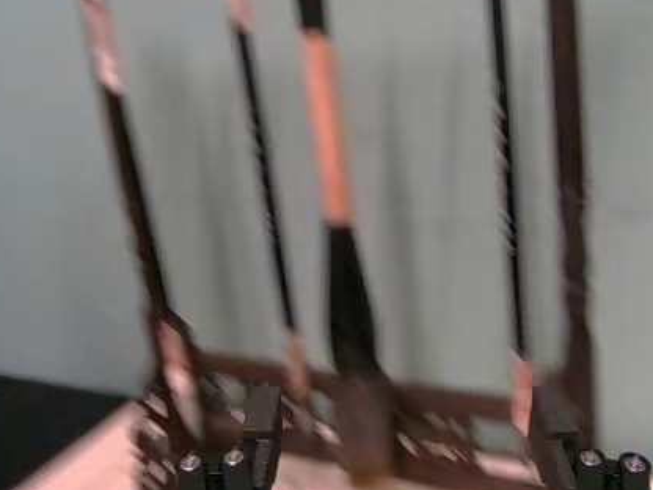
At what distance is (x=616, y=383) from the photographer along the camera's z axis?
37.0 cm

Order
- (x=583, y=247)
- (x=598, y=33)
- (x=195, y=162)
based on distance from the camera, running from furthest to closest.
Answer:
(x=195, y=162)
(x=598, y=33)
(x=583, y=247)

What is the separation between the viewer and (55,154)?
23.35 inches

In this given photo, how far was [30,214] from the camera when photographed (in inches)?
25.06

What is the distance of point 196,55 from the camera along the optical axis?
0.48 metres

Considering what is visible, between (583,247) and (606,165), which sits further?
(606,165)

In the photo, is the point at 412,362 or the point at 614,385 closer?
the point at 614,385

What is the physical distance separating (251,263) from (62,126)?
0.759ft

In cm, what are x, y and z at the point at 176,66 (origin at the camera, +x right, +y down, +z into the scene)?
(-11.8, -14.2, 49.3)

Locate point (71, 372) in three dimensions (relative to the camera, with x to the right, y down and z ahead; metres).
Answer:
(-0.266, 0.133, 0.679)

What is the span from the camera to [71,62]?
0.55 m

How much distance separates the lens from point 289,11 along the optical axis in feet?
1.39

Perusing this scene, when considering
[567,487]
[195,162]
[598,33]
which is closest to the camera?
[567,487]

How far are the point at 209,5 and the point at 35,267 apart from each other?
0.35 metres

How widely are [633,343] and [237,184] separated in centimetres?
30.4

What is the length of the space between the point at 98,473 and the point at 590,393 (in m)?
0.42

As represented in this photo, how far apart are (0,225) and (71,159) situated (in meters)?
0.14

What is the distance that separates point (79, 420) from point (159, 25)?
0.39m

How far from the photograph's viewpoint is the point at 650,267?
1.121 feet

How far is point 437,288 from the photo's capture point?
1.377 ft

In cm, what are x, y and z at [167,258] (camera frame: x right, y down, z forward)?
(-13.9, 1.1, 55.9)

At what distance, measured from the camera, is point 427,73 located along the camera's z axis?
38.2 cm

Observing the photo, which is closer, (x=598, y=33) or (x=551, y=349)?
(x=598, y=33)
